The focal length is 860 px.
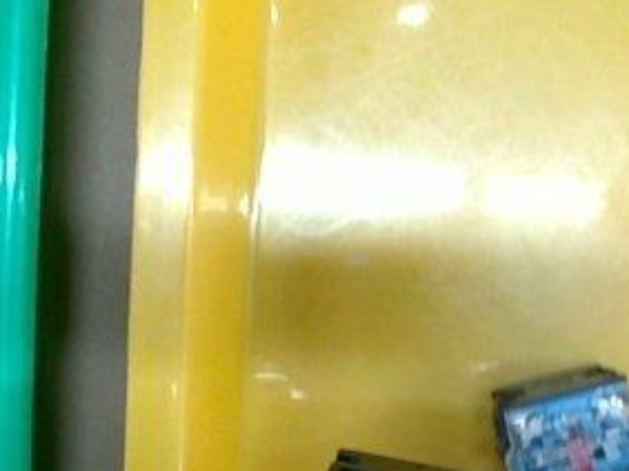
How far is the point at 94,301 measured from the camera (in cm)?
24.1

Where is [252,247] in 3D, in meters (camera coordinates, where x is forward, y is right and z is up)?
(0.238, -0.016, -0.004)

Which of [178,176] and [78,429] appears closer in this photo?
[178,176]

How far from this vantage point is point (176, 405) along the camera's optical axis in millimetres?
212

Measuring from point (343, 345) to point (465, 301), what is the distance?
0.04 metres

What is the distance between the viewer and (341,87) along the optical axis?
0.24 meters

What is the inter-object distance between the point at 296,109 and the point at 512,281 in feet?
0.24

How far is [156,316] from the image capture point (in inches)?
8.35

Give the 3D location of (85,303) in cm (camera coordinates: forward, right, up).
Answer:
(24.1, -6.0, -1.9)

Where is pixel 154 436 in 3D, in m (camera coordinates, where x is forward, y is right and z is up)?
(0.212, -0.038, -0.049)

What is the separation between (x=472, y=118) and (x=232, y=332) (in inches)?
3.40

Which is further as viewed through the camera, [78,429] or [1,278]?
[78,429]

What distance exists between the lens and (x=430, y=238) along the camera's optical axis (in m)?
0.23

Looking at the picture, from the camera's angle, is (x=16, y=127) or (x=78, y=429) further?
(x=78, y=429)

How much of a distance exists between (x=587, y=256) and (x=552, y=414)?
4.8 cm

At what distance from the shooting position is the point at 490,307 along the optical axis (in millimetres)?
234

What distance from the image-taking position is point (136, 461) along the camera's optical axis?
213 millimetres

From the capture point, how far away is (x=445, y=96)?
0.23m

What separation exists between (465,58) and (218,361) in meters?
0.10

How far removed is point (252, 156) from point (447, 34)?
62mm

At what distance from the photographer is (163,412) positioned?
21.2 cm
